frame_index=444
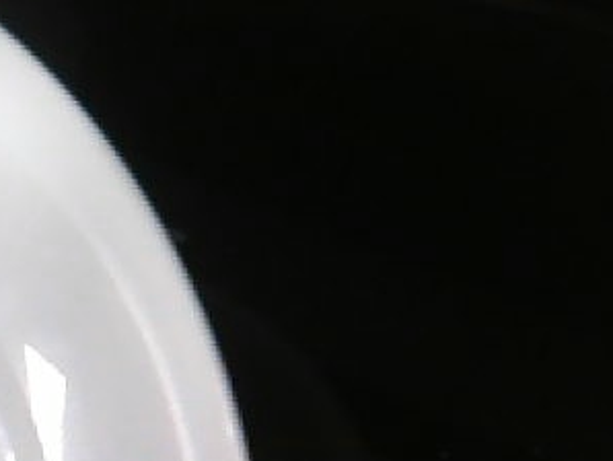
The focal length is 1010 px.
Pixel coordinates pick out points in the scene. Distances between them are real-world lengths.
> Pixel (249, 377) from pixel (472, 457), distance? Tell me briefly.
The estimated distance from pixel (472, 457) to pixel (249, 377) is 4.5 centimetres.
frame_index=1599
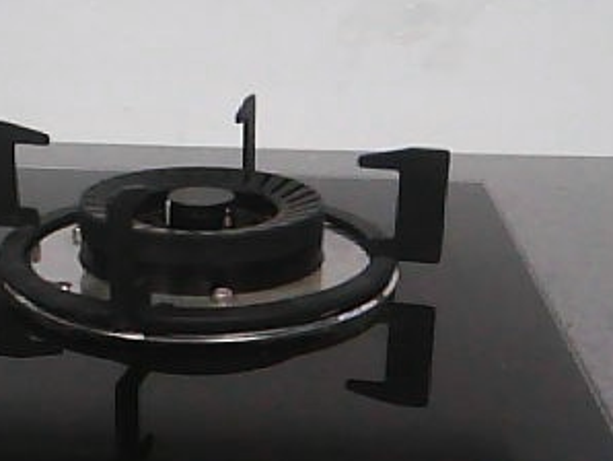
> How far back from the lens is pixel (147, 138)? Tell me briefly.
The picture puts pixel (147, 138) at a depth of 72.5 centimetres.
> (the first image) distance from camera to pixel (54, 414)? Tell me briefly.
The depth of pixel (54, 414) is 13.1 centimetres.
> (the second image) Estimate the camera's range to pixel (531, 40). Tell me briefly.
The picture puts pixel (531, 40) at a depth of 69.5 centimetres.
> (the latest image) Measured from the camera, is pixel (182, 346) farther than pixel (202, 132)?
No
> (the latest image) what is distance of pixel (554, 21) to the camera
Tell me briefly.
Pixel (554, 21) has a depth from the camera of 69.0 centimetres.
